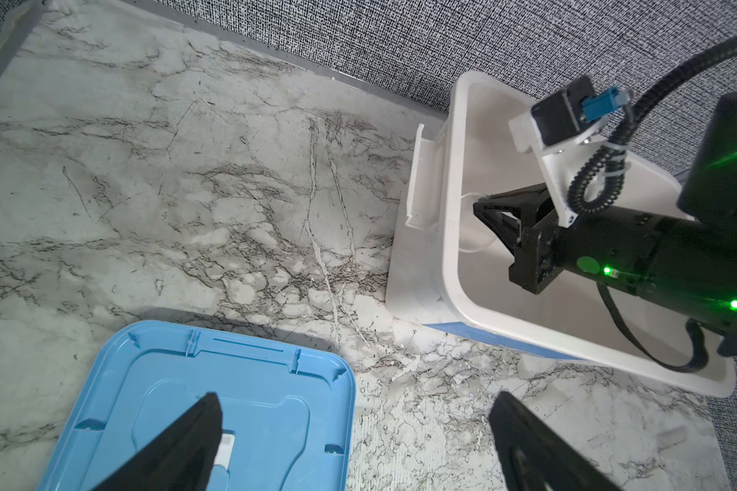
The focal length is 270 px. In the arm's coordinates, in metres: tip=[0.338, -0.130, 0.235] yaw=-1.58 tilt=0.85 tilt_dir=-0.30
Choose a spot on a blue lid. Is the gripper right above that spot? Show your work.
Blue lid: at (285, 387)
Going straight down, the gripper lands at: (287, 373)
Offset right in the image: about -0.002 m
Offset up in the image: about -0.014 m
Image right, in the arm's axes = (cos(yaw), sin(yaw)) = (cos(-1.58), sin(-1.58)) = (-0.009, -1.000)
Image up, in the arm's axes = (-sin(yaw), cos(yaw)) = (1.000, -0.009)
Move = offset right * image right + offset up * image up = -0.002 * (-0.009, -1.000) + (-0.014) * (1.000, -0.009) = (-0.014, 0.002) m
New position = tip + move = (0.338, -0.130) + (-0.014, 0.002) = (0.324, -0.128) m
Length of the move = sqrt((-0.014)^2 + 0.002^2) = 0.014 m
Lined up (within 0.02 m)? 0.014 < 0.02, so yes
